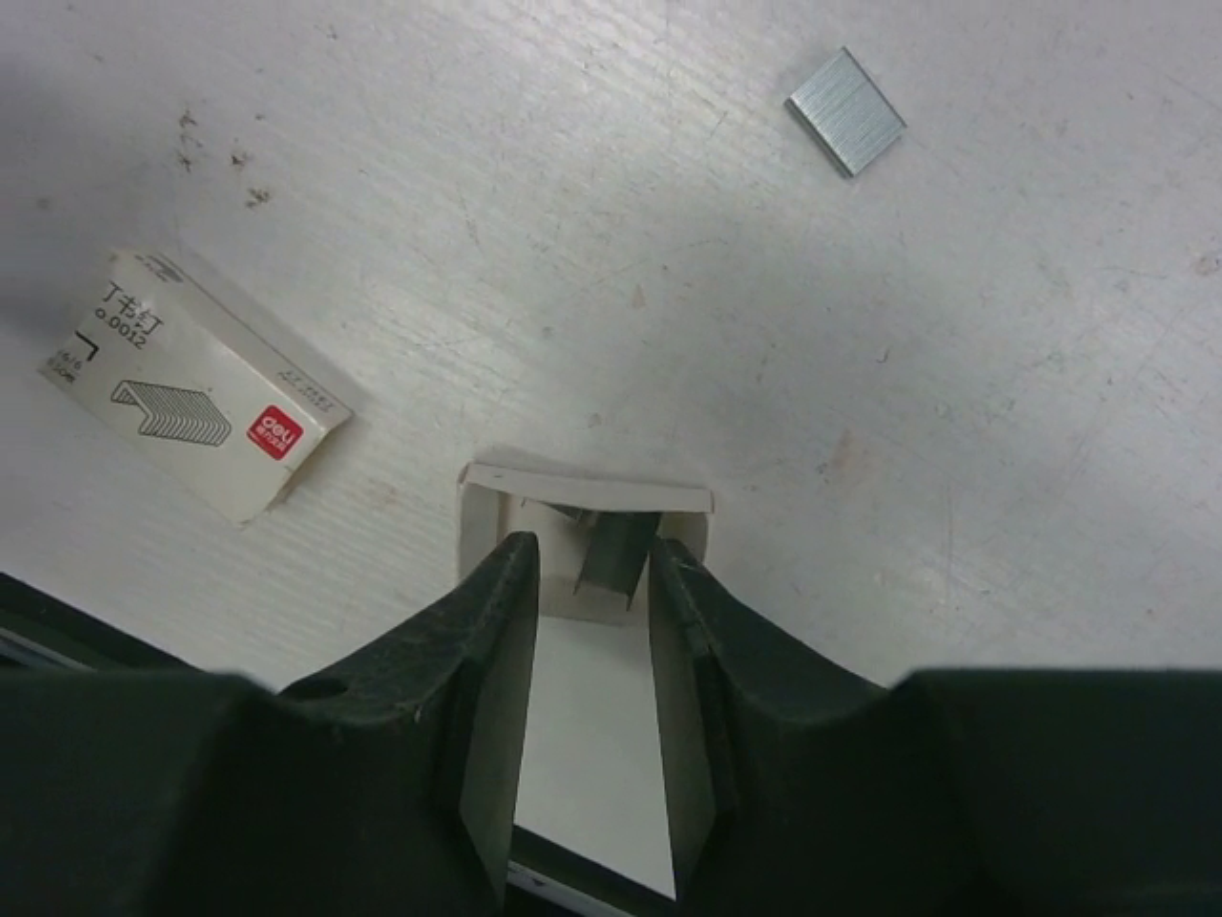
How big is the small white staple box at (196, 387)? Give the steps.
Real span ≈ 4.8 cm
Edges: (93, 306), (296, 467)
Span in pixels = √((296 − 93)² + (467 − 306)²) = 259 px
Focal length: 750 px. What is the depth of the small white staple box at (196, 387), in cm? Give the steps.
Depth = focal length × real span ÷ span in pixels = 750 × 4.8 ÷ 259 = 13.9 cm
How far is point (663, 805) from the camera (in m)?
0.190
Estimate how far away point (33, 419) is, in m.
0.169
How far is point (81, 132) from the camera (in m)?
0.148
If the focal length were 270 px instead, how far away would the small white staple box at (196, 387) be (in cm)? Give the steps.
Depth = focal length × real span ÷ span in pixels = 270 × 4.8 ÷ 259 = 5.0 cm
